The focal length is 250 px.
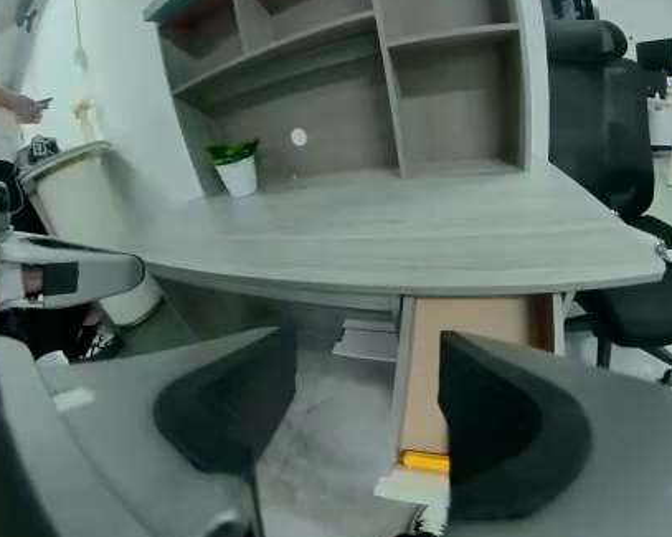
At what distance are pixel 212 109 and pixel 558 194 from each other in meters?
0.941

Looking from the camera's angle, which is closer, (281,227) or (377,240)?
(377,240)

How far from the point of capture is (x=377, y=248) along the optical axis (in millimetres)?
309

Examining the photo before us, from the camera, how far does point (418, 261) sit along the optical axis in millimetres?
267

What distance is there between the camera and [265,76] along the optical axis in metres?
0.547

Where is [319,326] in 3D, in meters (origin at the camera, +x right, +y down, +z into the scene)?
(-0.053, 0.183, 0.811)

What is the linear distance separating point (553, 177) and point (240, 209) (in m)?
0.675

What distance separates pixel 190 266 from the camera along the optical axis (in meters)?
0.393

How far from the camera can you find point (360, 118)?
1.787 ft

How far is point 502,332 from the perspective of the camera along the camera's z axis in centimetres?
30.5

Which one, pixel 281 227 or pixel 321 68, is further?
pixel 321 68

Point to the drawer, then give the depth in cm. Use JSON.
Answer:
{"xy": [428, 387], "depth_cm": 33.0}

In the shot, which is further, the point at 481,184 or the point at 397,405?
the point at 481,184

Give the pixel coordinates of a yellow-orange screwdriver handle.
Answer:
[426, 461]

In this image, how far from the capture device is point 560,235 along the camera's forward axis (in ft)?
0.728

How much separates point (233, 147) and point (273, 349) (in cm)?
65.6

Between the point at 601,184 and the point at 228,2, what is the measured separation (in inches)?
51.15

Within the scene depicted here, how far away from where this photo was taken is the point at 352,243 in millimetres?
334

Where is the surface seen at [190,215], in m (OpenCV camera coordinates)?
(-0.401, -0.129, 0.641)
